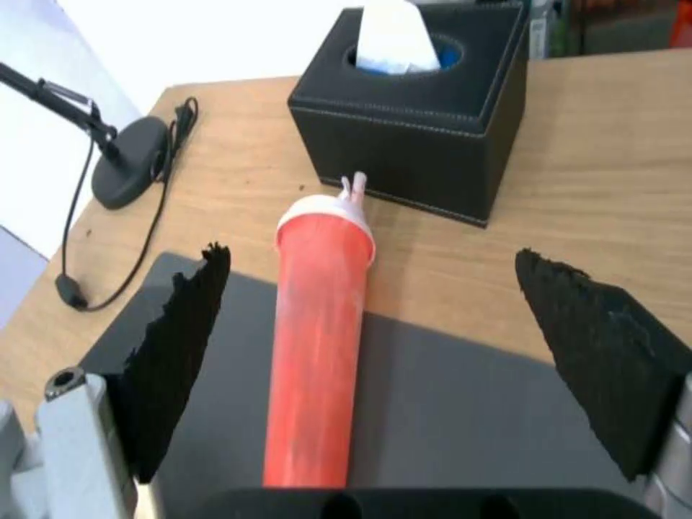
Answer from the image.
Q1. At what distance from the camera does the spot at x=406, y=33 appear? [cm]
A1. 32.4 cm

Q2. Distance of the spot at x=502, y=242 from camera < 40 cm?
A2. yes

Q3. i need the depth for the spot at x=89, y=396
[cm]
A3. 6.6 cm

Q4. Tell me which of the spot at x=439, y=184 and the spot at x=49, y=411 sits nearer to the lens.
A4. the spot at x=49, y=411

